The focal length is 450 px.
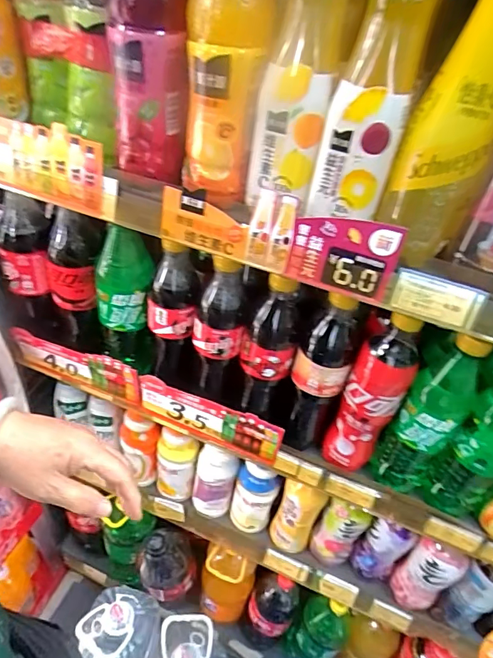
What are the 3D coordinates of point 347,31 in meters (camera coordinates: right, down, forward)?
(0.078, -0.230, 0.341)

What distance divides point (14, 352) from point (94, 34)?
0.46 meters

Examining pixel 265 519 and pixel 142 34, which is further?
pixel 265 519

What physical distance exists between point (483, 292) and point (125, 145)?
1.101ft

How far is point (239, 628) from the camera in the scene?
96.4 cm

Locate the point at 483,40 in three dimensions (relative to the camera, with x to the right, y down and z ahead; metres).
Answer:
(0.146, -0.178, 0.273)

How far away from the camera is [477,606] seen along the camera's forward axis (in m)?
0.63

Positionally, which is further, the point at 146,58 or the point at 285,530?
the point at 285,530

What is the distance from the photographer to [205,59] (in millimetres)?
347

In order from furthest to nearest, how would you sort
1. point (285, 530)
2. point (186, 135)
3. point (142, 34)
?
point (285, 530) > point (186, 135) > point (142, 34)

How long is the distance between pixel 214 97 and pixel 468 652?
81.5 cm

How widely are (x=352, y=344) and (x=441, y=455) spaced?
0.16 meters

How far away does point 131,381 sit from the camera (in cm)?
60.8

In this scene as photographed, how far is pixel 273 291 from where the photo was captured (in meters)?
0.47

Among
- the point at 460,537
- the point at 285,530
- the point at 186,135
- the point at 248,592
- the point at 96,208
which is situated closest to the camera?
the point at 186,135

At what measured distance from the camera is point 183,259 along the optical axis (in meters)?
0.50

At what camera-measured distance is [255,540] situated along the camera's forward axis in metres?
0.76

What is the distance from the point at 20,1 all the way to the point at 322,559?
816mm

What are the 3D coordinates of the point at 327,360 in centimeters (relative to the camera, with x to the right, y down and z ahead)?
(8.8, 3.4, 48.4)

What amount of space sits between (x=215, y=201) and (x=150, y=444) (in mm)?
451

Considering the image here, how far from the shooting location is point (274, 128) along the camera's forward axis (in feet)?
1.16

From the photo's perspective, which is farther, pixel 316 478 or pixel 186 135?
pixel 316 478

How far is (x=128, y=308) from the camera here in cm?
54.2
